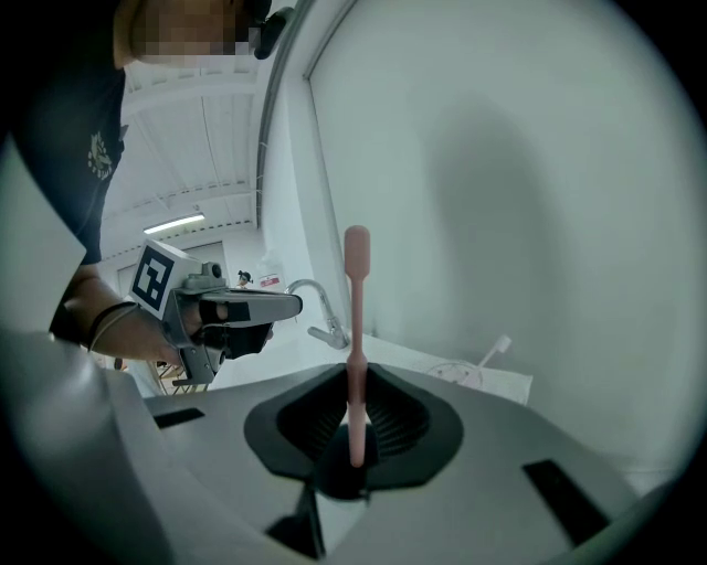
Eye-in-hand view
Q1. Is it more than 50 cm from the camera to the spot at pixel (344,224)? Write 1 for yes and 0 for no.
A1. 1

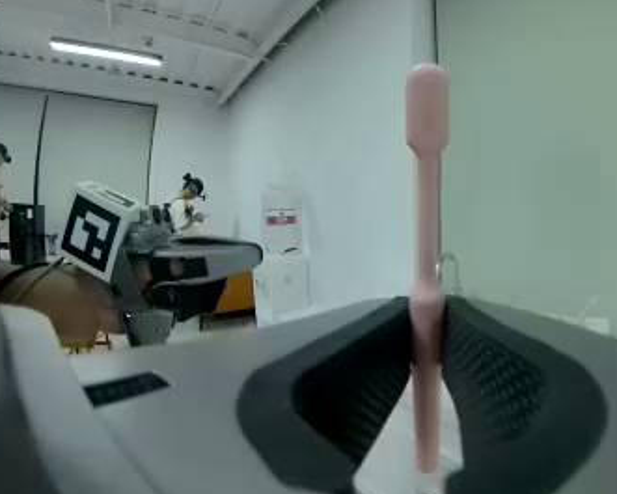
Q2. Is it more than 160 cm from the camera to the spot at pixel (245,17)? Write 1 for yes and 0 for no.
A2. 1

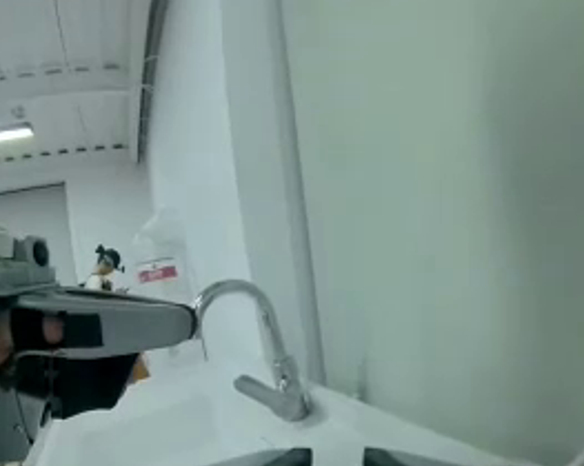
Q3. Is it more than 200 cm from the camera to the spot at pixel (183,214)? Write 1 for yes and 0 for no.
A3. 0

